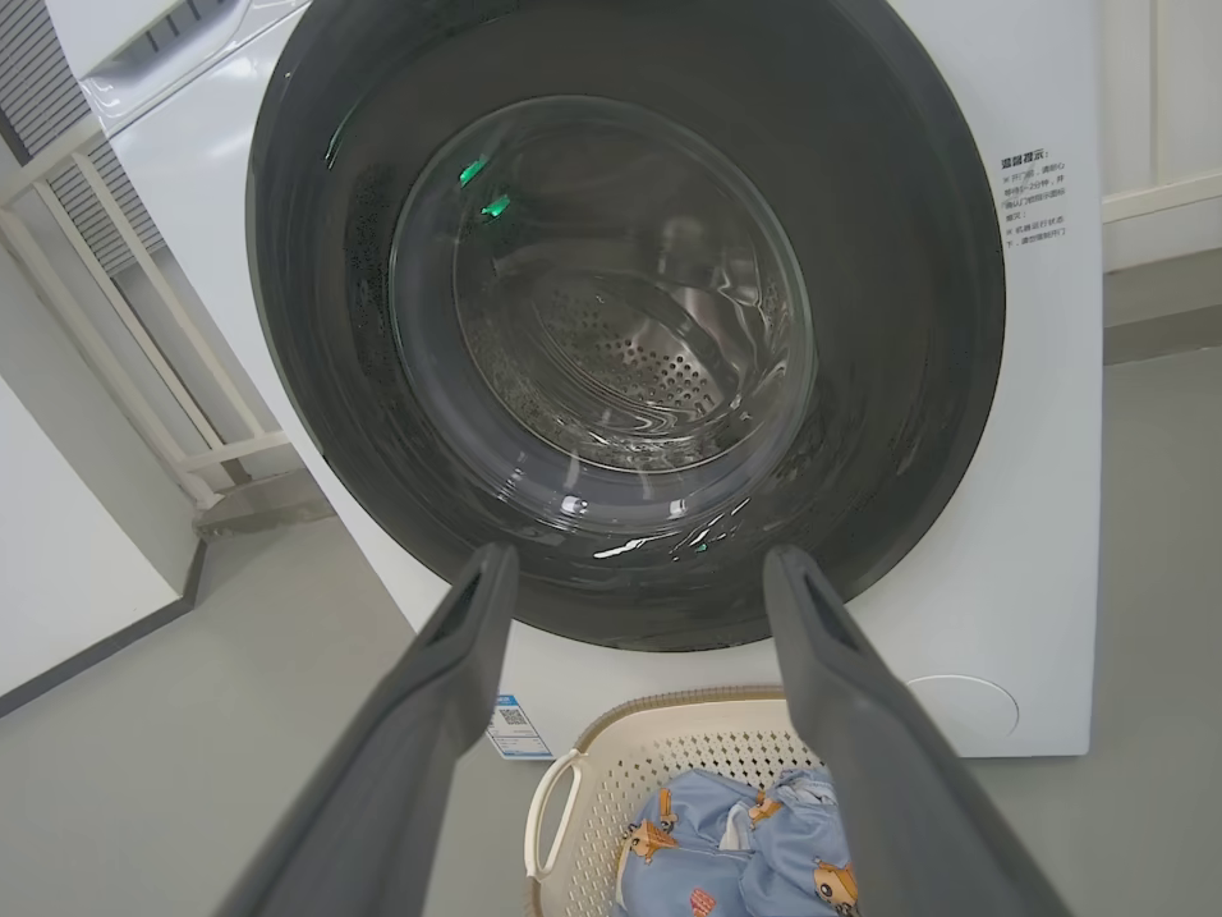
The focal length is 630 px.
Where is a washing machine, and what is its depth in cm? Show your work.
Position in the image: (637, 257)
Edges: (253, 379), (1099, 379)
Size in the image = 1099 − 253 = 846 px
Physical size ≈ 58.4 cm
Depth = focal length × physical size / size in the image = 630 × 58.4 / 846 = 43.5 cm
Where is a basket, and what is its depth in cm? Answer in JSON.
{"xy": [716, 730], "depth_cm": 55.6}
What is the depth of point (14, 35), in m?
1.208
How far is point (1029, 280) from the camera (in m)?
0.333
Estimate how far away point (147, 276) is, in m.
1.479
